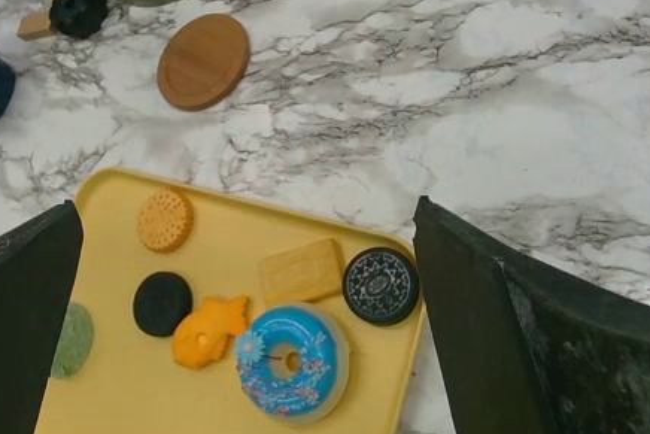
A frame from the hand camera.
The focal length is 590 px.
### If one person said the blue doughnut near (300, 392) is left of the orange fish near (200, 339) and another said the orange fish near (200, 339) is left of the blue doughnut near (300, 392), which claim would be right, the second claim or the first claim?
the second claim

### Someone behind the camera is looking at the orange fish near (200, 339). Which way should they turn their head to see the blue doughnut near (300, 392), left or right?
right

